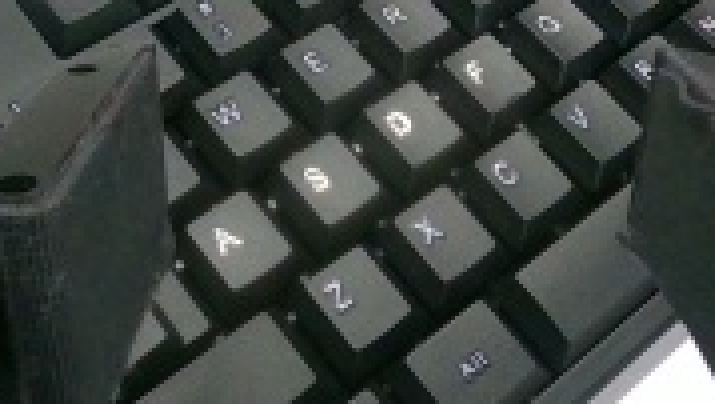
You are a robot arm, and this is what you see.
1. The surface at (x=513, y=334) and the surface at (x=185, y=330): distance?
Around 5.3 cm
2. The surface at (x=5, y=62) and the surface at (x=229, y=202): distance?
Around 5.0 cm
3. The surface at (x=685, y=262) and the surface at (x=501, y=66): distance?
Around 7.0 cm
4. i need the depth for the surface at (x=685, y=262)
Around 9.9 cm
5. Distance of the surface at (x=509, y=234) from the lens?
Around 15.0 cm
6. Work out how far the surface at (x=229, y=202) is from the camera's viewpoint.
Around 14.3 cm
